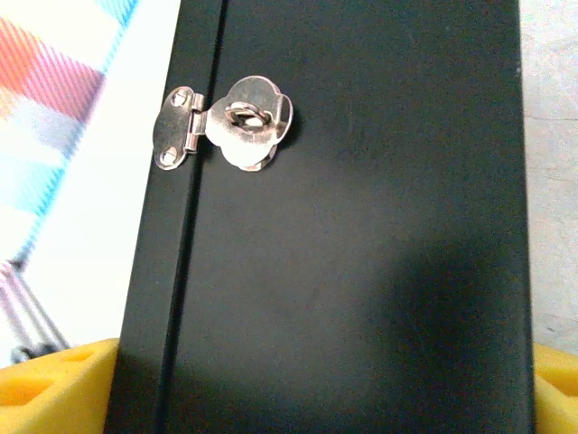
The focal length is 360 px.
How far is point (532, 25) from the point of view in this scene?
0.23 meters

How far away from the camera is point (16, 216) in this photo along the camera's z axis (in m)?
0.58

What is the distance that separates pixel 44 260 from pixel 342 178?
1.904 feet

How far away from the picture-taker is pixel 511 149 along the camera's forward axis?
6.5cm

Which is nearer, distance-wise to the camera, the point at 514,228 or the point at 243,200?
the point at 514,228

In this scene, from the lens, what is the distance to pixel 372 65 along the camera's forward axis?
0.08m

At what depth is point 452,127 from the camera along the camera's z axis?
70mm

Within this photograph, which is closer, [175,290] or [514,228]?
[514,228]

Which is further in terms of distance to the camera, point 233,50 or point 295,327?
point 233,50

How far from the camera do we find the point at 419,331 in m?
0.06

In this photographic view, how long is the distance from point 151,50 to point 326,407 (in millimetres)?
531

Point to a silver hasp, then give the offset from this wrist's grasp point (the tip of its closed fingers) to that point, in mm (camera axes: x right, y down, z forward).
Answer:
(227, 122), offset (-16, -59, -4)

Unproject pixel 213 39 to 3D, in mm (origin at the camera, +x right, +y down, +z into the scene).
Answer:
(-21, -52, 103)

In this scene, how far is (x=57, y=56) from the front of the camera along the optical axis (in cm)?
53.9

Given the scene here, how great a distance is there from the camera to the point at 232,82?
0.10 m

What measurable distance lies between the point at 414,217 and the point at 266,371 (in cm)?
4.4

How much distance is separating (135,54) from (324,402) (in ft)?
1.84

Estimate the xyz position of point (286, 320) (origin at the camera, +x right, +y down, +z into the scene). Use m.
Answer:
(0.000, 0.022, 0.076)
